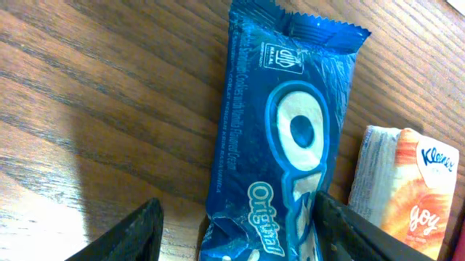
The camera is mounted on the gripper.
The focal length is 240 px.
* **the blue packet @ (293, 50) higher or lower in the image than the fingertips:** higher
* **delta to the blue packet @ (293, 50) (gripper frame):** 2 centimeters to the right, then 6 centimeters up, then 2 centimeters forward
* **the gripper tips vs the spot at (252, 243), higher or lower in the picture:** higher
